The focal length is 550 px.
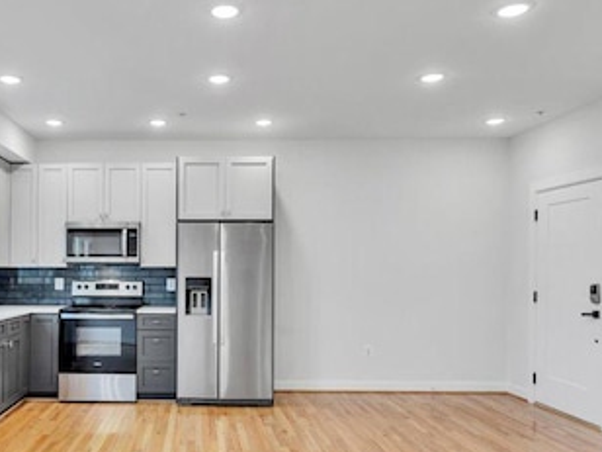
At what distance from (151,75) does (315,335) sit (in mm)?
3231

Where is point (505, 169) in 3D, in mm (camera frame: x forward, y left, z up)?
(6427, -2030, 554)

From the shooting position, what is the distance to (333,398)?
5.64m

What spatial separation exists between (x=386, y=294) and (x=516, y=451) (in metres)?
2.15

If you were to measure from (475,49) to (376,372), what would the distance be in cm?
339

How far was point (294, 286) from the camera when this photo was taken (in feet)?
19.4

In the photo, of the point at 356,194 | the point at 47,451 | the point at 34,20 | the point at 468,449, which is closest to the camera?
the point at 34,20

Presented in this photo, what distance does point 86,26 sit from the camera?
3.05m

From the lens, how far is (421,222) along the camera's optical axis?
6.22 meters

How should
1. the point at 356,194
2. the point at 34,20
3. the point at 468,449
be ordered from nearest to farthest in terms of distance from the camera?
the point at 34,20, the point at 468,449, the point at 356,194

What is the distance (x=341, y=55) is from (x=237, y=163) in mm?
1874

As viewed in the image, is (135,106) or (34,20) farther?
(135,106)

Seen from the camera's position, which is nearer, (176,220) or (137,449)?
(137,449)

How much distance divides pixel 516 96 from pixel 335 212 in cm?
192

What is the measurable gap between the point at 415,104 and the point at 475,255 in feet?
6.57

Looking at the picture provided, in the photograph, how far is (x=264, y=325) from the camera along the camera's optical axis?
5.17 meters

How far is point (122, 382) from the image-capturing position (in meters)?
4.95

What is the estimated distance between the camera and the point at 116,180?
5.42 m

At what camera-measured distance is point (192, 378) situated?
198 inches

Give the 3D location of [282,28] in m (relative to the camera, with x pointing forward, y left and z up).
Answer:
(3.32, 0.14, 1.12)

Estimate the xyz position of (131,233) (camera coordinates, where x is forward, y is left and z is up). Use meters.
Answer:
(5.32, 1.70, -0.08)

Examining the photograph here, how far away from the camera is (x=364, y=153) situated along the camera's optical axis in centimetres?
620
